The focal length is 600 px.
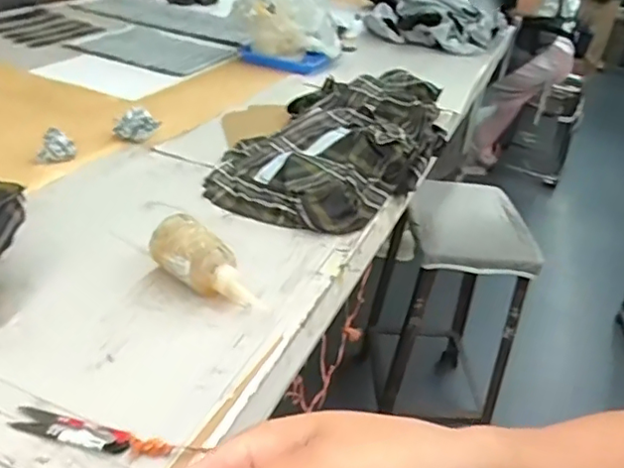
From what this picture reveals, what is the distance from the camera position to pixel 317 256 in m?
0.729

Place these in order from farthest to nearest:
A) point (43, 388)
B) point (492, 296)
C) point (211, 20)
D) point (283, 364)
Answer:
point (211, 20), point (492, 296), point (283, 364), point (43, 388)

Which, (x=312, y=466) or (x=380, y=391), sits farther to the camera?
(x=380, y=391)

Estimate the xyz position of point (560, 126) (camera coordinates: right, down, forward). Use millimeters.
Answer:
(956, -415, 2297)

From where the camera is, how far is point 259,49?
1.398 metres

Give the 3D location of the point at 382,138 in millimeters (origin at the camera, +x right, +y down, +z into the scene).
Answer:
(108, -147, 913)

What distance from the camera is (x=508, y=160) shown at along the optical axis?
2421mm

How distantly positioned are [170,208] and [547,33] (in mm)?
1596

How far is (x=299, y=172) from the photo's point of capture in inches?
33.34

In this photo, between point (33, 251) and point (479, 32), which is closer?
point (33, 251)

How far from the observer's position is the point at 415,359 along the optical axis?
1600 mm

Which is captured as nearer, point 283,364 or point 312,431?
point 312,431

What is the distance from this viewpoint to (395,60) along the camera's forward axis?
1.695m

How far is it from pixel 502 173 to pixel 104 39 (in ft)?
5.374

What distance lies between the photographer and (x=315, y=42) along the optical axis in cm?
142.4

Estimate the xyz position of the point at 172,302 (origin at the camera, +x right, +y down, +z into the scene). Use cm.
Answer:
(-15.2, 7.5, 64.7)

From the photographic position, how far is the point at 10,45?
135.1 cm

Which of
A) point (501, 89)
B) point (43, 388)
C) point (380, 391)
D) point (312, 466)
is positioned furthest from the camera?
point (501, 89)

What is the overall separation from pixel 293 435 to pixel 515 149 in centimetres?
239.4

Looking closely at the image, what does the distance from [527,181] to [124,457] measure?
7.169ft

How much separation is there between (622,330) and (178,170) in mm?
1331

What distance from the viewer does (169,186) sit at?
865 mm

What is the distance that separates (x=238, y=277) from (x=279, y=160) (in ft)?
0.918
